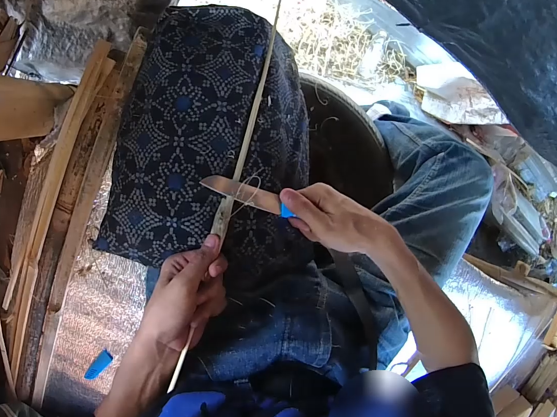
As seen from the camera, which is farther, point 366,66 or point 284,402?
point 366,66

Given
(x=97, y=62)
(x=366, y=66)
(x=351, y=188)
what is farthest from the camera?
(x=366, y=66)

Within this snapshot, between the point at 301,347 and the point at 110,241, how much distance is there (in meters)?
0.233

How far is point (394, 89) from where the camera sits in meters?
1.071

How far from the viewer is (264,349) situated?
29.2cm

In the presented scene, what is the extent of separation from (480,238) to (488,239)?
0.173 ft

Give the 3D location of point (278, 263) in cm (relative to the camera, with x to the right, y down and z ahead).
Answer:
(0.1, 6.0, 34.6)

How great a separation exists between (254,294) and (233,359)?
76 mm

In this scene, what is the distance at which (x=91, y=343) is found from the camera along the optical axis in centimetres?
47.0

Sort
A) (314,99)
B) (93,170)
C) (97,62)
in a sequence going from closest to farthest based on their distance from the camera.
(97,62) → (93,170) → (314,99)

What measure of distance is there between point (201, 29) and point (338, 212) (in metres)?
0.263

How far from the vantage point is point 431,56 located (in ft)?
3.342

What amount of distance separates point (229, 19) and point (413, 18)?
44.1cm

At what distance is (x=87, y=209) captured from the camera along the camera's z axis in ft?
1.322

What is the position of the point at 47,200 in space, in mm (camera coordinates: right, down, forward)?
(-340, -3, 375)

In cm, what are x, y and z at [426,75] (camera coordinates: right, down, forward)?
(60.0, -47.3, 103.5)

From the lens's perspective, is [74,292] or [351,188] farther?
[351,188]

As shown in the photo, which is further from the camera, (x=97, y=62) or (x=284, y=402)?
(x=97, y=62)

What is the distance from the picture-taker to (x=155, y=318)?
258 millimetres

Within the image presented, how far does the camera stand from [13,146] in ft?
1.282

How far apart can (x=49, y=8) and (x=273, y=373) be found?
77.8 centimetres

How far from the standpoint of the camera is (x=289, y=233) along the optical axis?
14.02 inches

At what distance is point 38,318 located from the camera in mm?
424
